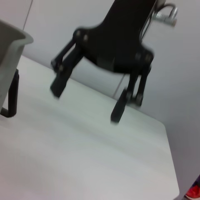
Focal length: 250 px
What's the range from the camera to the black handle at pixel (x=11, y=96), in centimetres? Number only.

43.2

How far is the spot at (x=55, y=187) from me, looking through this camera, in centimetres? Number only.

37.6

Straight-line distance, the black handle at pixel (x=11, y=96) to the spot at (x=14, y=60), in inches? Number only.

6.5

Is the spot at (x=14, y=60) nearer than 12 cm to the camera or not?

nope

